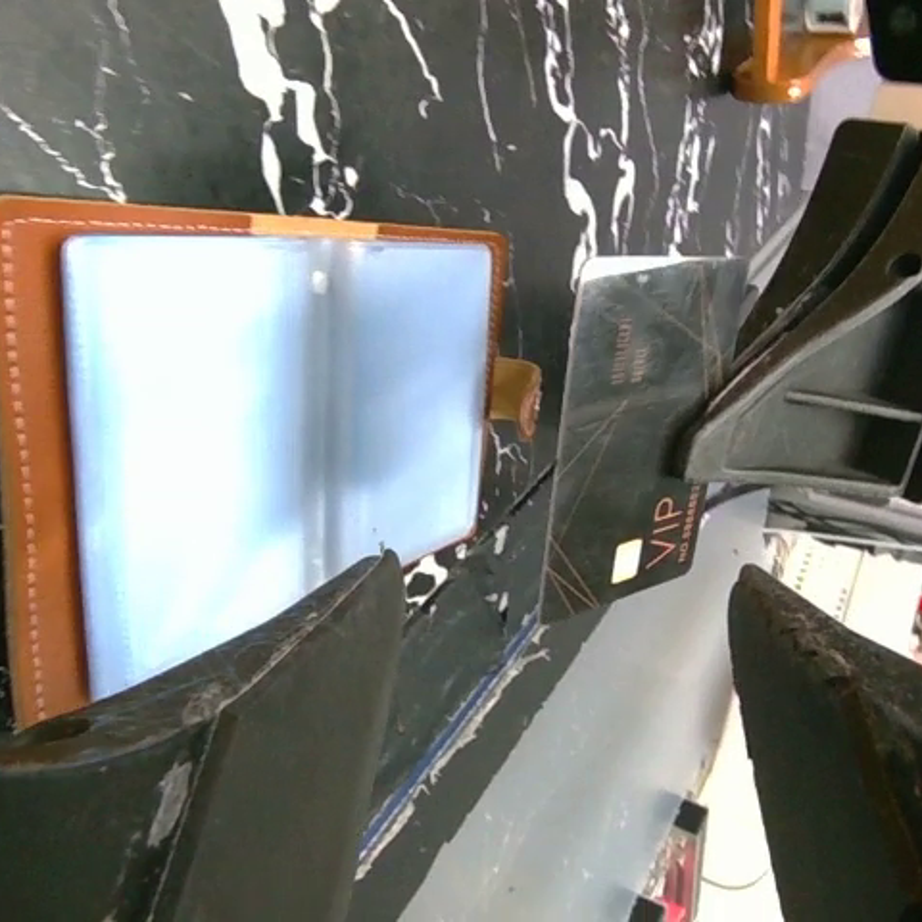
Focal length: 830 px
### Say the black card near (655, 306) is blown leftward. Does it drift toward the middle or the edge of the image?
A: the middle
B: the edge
A

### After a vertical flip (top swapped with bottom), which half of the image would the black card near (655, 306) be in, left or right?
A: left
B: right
B

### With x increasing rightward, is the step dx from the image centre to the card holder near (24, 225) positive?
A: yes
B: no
B

